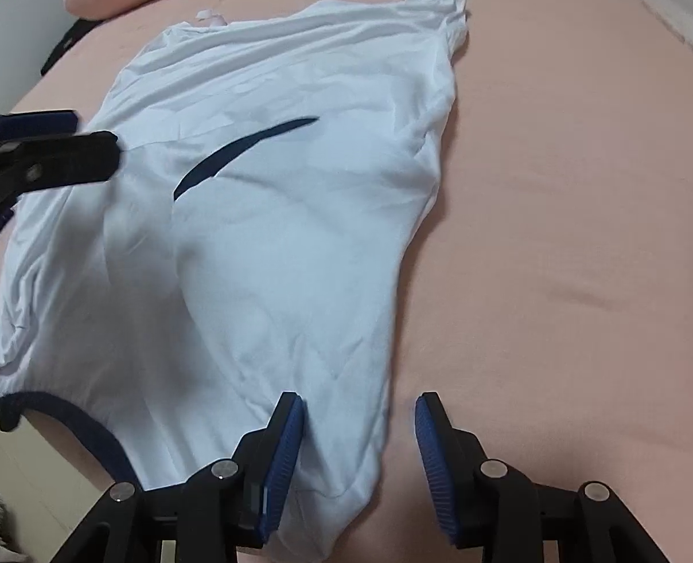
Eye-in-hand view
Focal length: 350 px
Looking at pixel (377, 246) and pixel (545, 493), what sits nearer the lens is pixel (545, 493).
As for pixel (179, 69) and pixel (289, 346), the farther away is pixel (179, 69).
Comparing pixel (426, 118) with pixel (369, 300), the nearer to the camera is pixel (369, 300).
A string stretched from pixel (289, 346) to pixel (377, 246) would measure 5.2 cm.
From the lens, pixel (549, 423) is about 11.0 cm away.
